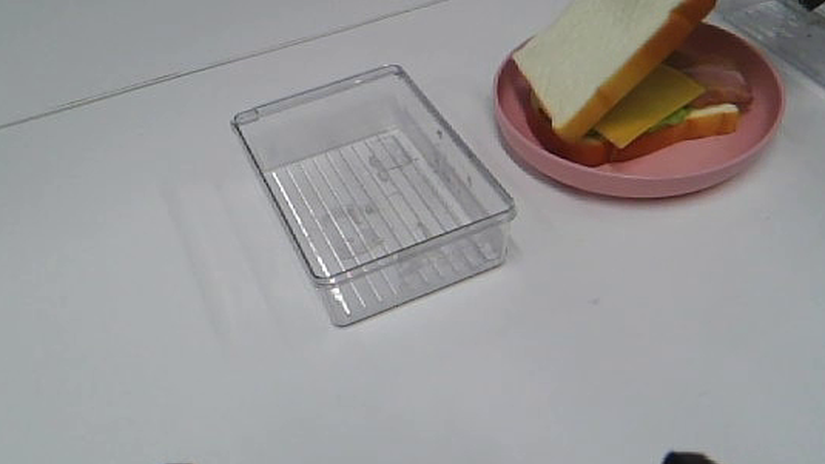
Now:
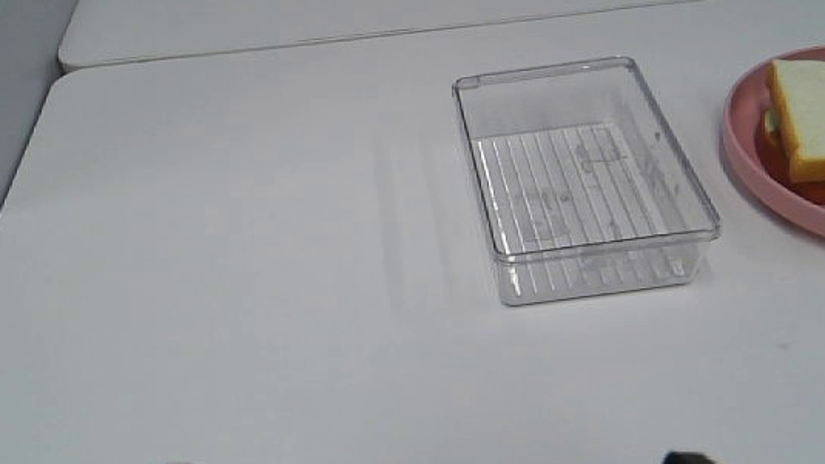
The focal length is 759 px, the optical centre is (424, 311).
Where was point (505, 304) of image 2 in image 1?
[337, 326]
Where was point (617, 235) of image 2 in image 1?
[427, 234]
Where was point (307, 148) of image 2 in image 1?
[93, 215]
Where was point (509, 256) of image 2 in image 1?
[330, 278]
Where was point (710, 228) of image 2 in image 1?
[507, 210]
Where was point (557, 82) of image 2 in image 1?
[335, 100]
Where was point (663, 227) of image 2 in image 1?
[466, 217]
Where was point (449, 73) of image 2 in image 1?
[225, 111]
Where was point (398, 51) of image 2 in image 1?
[168, 98]
